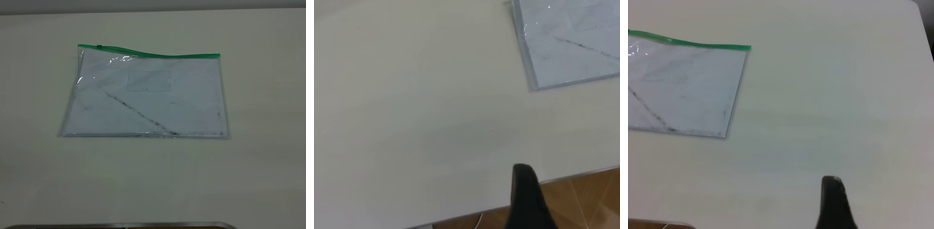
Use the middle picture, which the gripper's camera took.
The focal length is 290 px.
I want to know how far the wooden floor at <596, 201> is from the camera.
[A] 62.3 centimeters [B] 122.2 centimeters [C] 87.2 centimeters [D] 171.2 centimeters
[B]

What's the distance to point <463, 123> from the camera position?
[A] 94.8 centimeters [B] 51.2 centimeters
[B]

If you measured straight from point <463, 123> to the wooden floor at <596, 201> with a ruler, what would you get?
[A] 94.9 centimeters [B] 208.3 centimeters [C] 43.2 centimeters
[A]

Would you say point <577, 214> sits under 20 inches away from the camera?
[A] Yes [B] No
[B]

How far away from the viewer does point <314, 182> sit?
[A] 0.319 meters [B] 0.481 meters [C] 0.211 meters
[B]

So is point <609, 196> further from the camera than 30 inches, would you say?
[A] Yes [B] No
[A]

